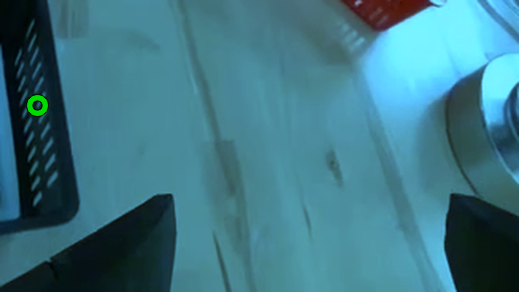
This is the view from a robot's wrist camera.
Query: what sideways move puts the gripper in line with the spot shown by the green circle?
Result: 10.8 cm to the left
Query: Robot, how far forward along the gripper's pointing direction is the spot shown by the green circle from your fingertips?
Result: 10.9 cm
